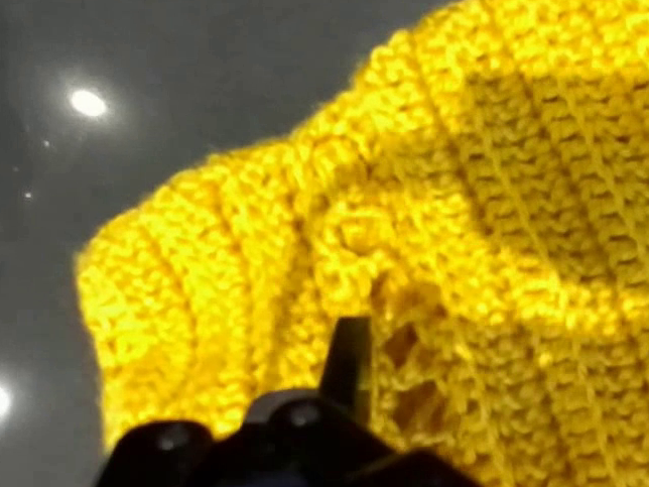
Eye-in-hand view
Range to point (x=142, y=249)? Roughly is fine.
Judging by eye, point (x=142, y=249) is 9 inches from the camera.
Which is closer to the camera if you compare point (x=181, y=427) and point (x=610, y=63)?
Comparing point (x=181, y=427) and point (x=610, y=63), the smaller distance from the camera belongs to point (x=181, y=427).
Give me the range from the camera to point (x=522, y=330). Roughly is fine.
The z-distance from the camera to point (x=522, y=330) is 7 inches.
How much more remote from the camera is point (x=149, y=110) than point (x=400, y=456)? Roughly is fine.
How much farther point (x=149, y=110) is than point (x=400, y=456) from the camera: 7 inches.
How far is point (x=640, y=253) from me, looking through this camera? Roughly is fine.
Judging by eye, point (x=640, y=253) is 7 inches from the camera.
